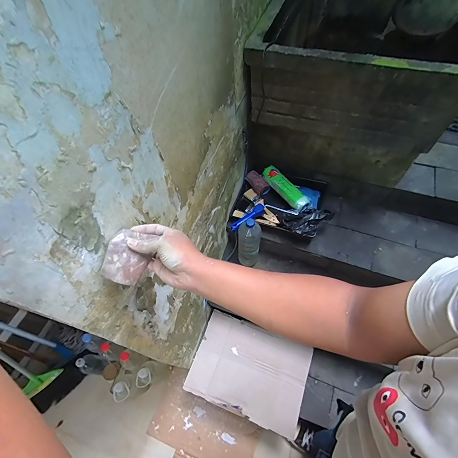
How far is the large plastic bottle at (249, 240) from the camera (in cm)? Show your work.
Opposite edges: (249, 218), (249, 267)
Actual size ≈ 19.3 cm
Size in pixels = 267 − 218 = 49 px
Focal length ≈ 270 px
Distance = focal length × actual size ÷ size in pixels = 270 × 19.3 ÷ 49 = 106.3 cm
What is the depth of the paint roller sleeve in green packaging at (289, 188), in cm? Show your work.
Opposite edges: (265, 168), (305, 208)
Actual size ≈ 23.4 cm
Size in pixels = √((305 − 265)² + (208 − 168)²) = 57 px
Distance = focal length × actual size ÷ size in pixels = 270 × 23.4 ÷ 57 = 110.8 cm
